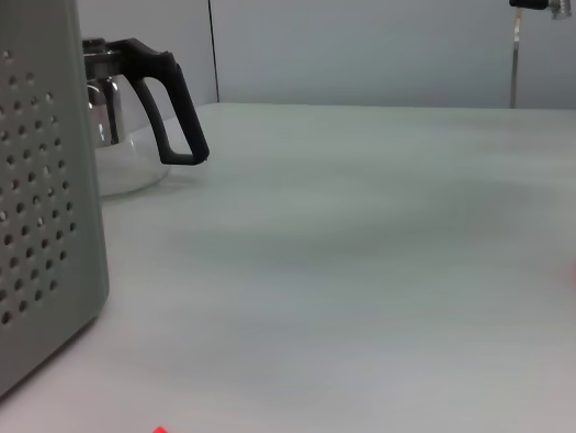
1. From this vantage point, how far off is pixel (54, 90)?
12 inches
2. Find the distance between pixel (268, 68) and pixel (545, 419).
28 inches
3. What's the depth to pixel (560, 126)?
27 inches
